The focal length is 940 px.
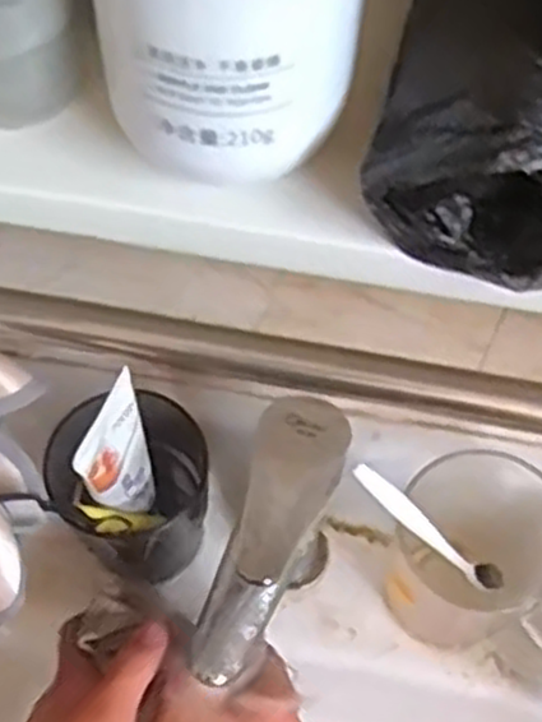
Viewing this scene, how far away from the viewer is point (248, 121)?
22.6 centimetres

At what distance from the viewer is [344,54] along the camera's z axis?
8.95 inches

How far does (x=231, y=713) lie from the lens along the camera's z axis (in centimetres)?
44.6

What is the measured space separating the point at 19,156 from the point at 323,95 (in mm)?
87

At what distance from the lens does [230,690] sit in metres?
0.456

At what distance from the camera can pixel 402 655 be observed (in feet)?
1.788

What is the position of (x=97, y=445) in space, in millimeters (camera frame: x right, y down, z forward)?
(-80, 40, 431)

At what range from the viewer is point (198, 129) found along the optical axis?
228mm

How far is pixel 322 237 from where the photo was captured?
0.251m

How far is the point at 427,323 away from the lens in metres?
0.459

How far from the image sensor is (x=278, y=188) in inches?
10.00

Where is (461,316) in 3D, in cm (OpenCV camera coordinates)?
(8.7, -1.8, 45.4)

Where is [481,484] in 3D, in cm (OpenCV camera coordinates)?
(11.5, 6.9, 52.3)

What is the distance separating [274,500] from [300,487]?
0.050 feet
